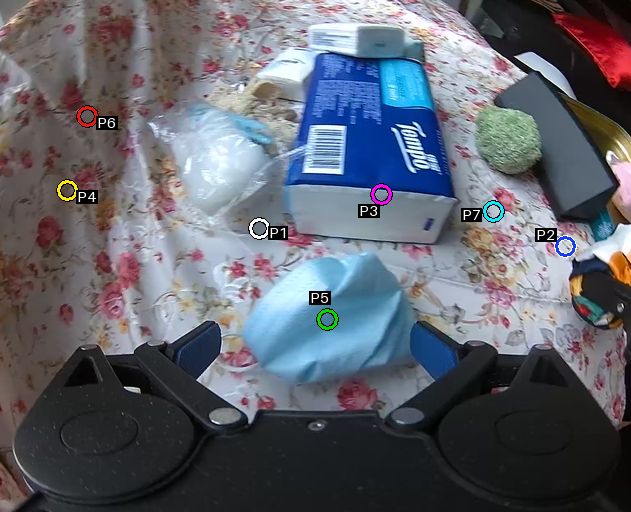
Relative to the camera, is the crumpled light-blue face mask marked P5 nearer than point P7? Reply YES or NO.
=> YES
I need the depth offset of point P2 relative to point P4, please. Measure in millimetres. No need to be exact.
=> Roughly 26 mm farther from the camera.
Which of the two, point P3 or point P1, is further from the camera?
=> It would be point P1.
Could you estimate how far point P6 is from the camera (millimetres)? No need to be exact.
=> It's roughly 176 mm from the lens.
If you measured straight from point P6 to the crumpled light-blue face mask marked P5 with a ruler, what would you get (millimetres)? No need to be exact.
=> Approximately 235 mm.
